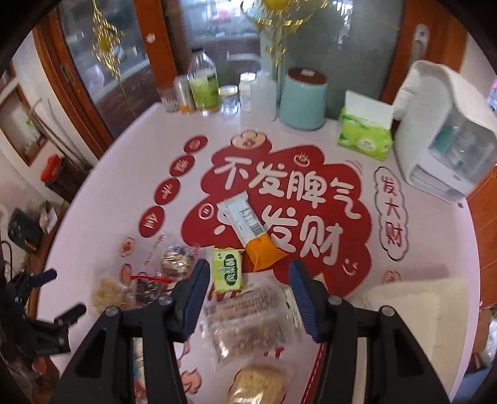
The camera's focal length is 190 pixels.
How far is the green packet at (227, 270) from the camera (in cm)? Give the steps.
Real size: about 6.3 cm
Edges: (227, 247), (227, 292)
Size in pixels = 292 - 247 = 45 px
Depth = focal length * real size / size in pixels = 190 * 6.3 / 45 = 26.6 cm
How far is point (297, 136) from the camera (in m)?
0.400
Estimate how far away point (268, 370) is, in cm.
18.8
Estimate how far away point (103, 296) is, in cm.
21.7
